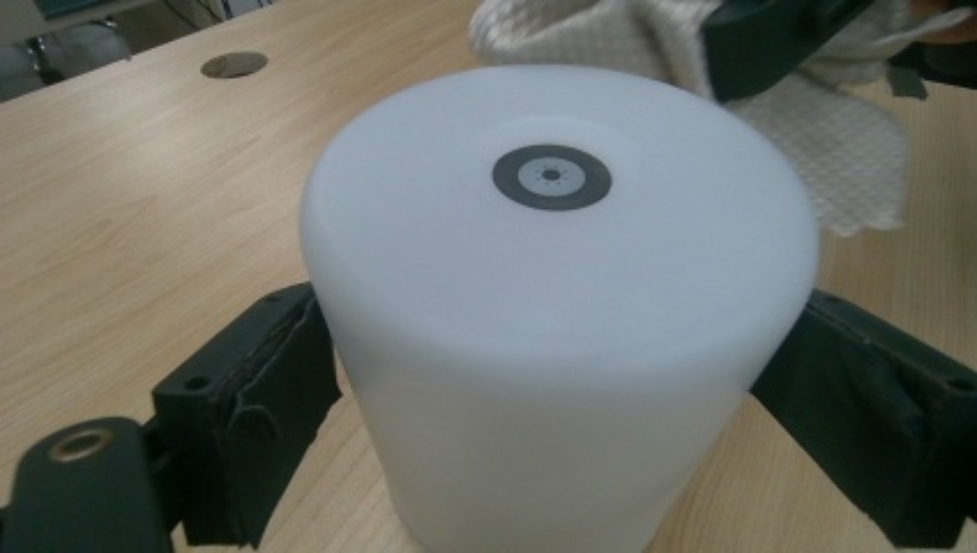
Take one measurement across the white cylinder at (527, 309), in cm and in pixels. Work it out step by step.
Actual size ≈ 5.8 cm
Edge pixels: (323, 309), (800, 309)
Apparent size = 800 − 323 = 477 px
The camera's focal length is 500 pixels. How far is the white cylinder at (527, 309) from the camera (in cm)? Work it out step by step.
Distance from the camera = focal length × actual size ÷ apparent size = 500 × 5.8 ÷ 477 = 6.1 cm
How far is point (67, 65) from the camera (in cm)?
160.7
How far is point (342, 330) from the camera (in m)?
0.063
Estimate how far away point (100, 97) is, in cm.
35.2
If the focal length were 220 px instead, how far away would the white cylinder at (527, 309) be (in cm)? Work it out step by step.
Distance from the camera = focal length × actual size ÷ apparent size = 220 × 5.8 ÷ 477 = 2.7 cm
